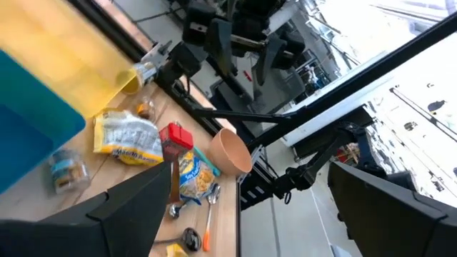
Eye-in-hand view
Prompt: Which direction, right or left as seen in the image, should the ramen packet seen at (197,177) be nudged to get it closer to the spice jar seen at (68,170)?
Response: left

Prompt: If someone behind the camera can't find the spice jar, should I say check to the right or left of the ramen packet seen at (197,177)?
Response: left

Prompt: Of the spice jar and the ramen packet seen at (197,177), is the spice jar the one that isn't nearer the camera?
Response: no

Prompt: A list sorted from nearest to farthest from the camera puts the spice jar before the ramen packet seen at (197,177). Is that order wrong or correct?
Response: correct

